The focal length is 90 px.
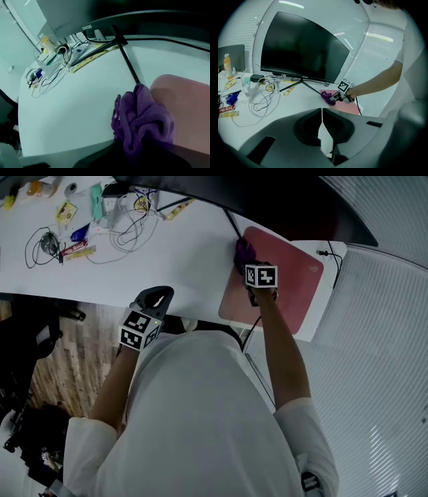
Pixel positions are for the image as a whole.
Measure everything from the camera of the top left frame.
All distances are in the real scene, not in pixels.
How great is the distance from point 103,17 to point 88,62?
192 mm

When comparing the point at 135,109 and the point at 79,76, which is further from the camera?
the point at 79,76

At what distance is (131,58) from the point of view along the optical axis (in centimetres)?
24.7

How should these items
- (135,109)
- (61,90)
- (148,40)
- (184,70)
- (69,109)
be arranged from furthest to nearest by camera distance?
(61,90) > (148,40) > (69,109) > (184,70) > (135,109)

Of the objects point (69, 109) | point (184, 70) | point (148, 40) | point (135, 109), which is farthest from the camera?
point (148, 40)

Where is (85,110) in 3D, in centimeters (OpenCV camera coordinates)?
(-4.7, 5.9, 20.7)

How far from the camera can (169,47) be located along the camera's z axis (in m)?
0.210

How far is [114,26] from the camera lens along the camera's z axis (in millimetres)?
259

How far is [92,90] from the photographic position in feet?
0.771

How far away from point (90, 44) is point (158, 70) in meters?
0.363

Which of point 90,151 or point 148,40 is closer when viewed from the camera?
point 90,151

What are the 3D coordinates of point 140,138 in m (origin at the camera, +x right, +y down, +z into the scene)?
(0.035, 0.058, 0.080)

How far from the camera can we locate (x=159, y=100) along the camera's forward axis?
132 millimetres

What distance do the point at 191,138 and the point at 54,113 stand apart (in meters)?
0.333

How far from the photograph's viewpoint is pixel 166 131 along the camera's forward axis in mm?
73

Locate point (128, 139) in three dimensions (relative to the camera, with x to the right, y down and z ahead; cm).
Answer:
(2.2, 5.9, 8.3)

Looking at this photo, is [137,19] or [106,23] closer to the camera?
[137,19]

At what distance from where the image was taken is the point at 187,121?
0.291ft

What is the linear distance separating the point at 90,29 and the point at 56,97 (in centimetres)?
23.3

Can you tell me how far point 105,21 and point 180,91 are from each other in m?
0.197

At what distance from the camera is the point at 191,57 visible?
15.4 cm

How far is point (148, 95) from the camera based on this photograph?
107 millimetres

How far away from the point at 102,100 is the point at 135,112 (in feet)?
0.356
